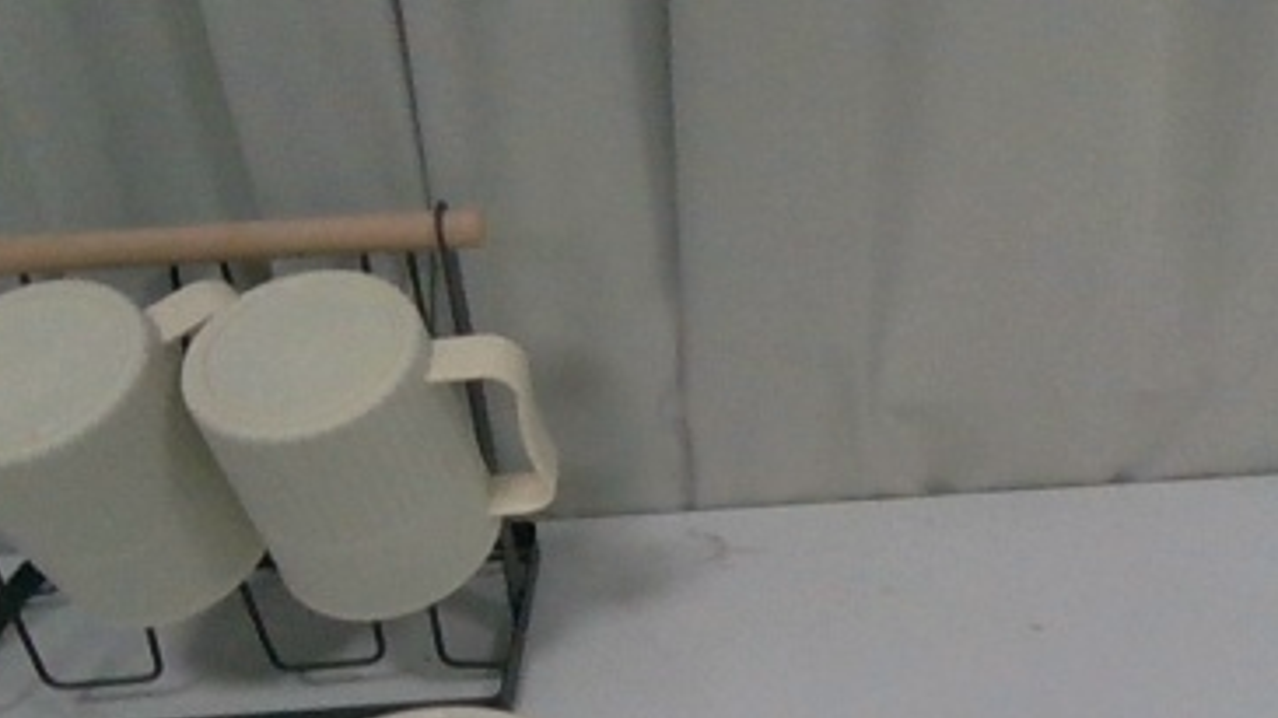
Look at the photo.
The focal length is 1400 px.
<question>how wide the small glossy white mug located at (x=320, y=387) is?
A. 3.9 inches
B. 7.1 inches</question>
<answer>A. 3.9 inches</answer>
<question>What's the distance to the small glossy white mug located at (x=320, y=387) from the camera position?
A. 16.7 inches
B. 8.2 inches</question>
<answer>A. 16.7 inches</answer>
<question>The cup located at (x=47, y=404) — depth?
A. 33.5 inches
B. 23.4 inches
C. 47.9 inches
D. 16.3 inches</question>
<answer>D. 16.3 inches</answer>
